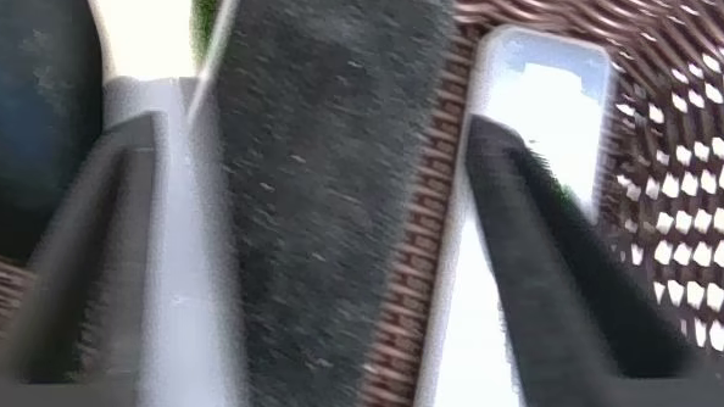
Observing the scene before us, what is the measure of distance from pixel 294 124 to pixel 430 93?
0.040 metres

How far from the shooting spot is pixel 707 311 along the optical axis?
231mm

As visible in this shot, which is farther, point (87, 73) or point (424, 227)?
point (424, 227)

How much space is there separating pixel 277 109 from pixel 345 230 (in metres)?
0.036

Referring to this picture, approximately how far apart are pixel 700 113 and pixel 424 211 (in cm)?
8.6

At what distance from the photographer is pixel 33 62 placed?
15.6 centimetres

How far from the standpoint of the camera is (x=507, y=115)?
231 millimetres

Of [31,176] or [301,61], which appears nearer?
[31,176]

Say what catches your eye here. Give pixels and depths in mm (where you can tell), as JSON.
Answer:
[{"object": "grey-handled peeler", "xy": [176, 273]}, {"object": "dark grey case", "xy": [334, 189], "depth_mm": 205}, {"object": "white oblong case", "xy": [480, 383], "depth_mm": 224}]

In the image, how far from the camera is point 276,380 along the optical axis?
0.197m

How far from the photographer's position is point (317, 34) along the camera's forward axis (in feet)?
0.676

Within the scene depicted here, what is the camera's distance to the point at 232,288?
194 mm

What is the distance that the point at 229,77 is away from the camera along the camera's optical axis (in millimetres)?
198

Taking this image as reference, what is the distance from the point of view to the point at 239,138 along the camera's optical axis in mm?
197

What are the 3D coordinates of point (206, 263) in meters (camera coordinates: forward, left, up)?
(0.183, 0.037, -0.014)

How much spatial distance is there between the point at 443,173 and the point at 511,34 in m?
0.045

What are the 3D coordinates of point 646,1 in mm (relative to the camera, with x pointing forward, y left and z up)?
(225, -76, 55)

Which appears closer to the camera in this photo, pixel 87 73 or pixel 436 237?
pixel 87 73
